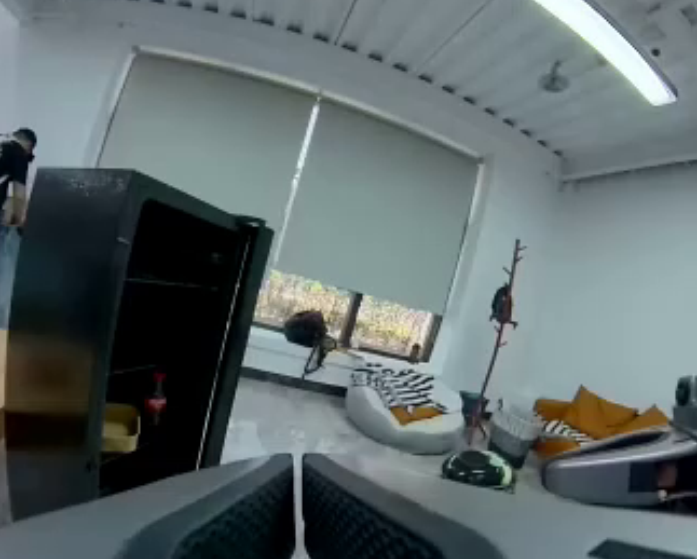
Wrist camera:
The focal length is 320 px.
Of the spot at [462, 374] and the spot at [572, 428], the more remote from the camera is the spot at [462, 374].
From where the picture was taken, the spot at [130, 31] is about 2.00 metres away.
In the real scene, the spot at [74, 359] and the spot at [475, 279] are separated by 3.12 metres, point to point.
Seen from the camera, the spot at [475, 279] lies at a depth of 3.05 metres.
